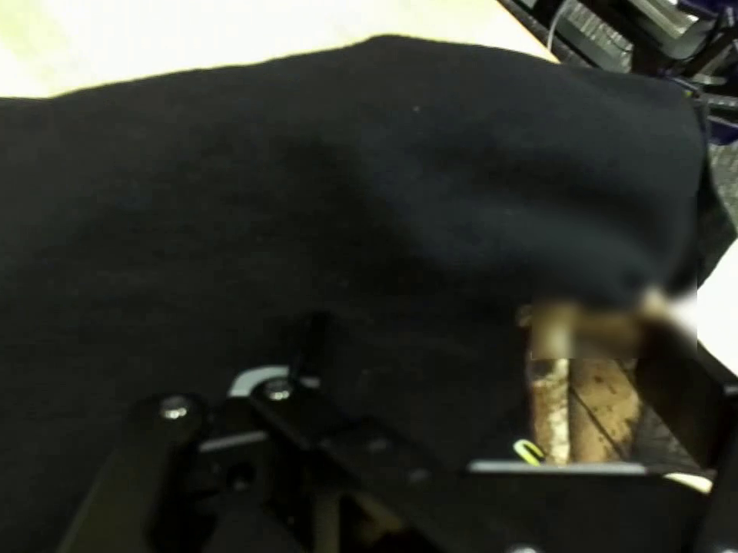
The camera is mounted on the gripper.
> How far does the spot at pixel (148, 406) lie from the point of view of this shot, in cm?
Depth: 10.6 cm.
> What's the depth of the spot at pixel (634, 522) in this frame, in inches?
Roughly 3.3 in from the viewpoint.
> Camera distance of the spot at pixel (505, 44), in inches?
About 12.6 in from the camera.
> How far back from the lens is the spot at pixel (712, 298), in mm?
The camera is 290 mm from the spot at pixel (712, 298).
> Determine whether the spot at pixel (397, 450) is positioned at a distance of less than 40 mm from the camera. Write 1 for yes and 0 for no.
0
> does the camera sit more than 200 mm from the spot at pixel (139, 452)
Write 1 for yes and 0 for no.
0
